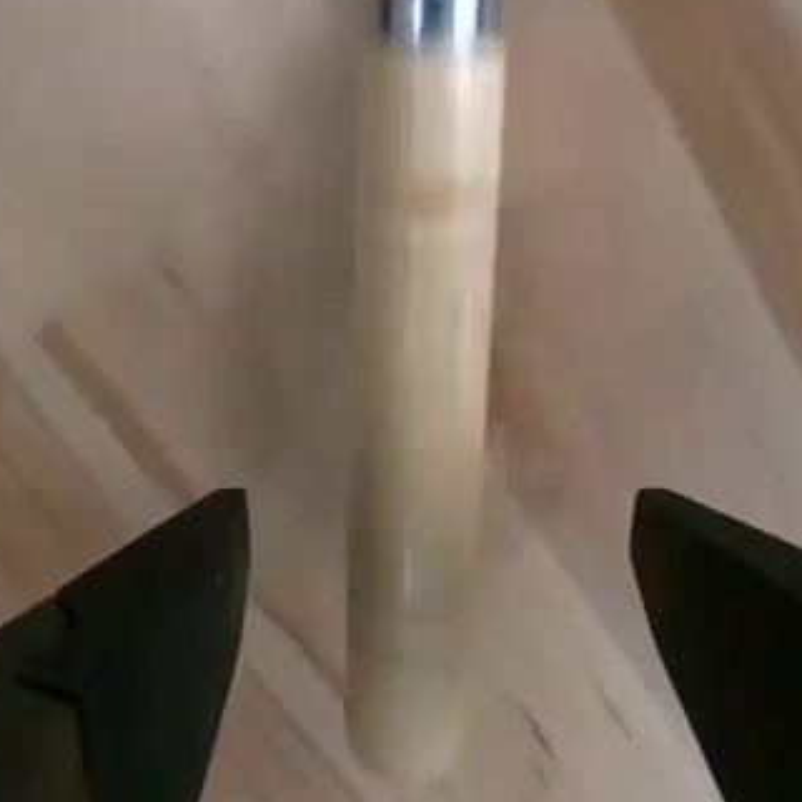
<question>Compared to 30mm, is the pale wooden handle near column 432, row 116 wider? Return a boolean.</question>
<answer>false</answer>
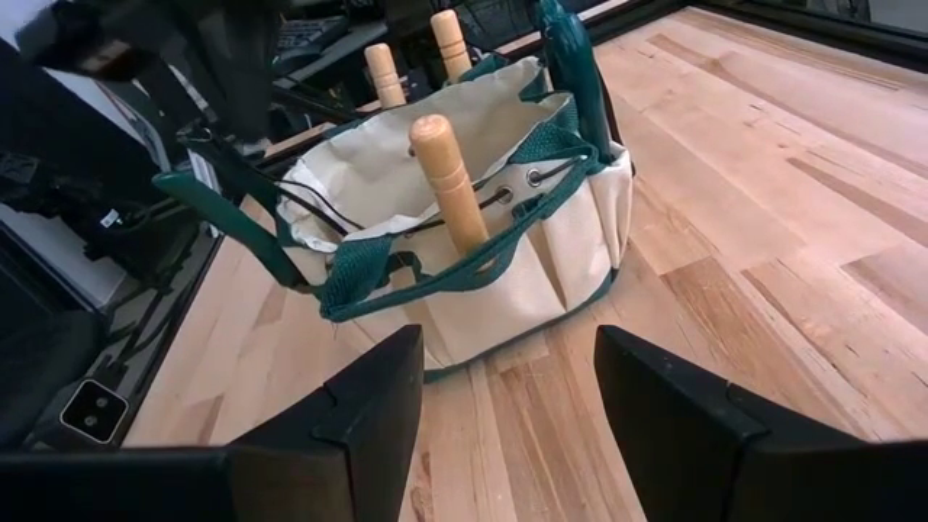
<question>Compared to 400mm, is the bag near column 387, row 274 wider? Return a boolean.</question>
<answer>false</answer>
